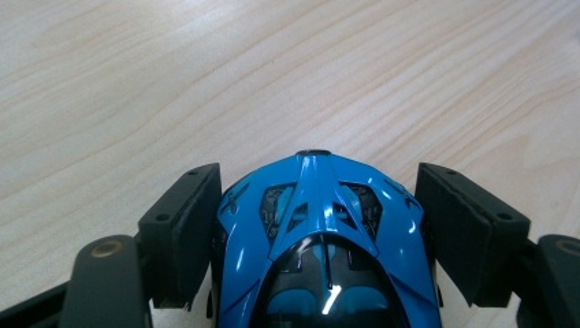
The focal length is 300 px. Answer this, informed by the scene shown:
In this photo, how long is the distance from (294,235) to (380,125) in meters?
0.078

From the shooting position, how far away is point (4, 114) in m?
0.119

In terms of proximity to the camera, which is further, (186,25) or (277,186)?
(186,25)

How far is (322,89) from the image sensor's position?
0.134 meters

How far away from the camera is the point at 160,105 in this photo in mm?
125

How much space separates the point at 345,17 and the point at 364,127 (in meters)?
0.062

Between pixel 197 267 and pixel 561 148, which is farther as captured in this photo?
pixel 561 148

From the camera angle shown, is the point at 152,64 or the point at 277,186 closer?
the point at 277,186

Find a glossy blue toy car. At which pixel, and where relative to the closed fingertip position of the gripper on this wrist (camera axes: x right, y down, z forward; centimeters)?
[322, 233], offset (-0.2, 0.9, -4.3)

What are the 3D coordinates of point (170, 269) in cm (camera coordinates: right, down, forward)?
(-2.7, 2.3, 6.5)

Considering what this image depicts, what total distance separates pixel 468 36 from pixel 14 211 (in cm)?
21.3

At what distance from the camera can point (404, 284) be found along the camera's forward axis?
0.224 feet

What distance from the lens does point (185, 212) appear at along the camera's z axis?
0.231 feet

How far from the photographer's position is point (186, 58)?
0.134 meters

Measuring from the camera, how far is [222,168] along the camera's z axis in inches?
4.62

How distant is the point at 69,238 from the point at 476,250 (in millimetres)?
127

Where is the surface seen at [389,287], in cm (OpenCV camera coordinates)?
(2.2, 2.8, 6.7)

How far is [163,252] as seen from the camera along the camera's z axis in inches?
2.54
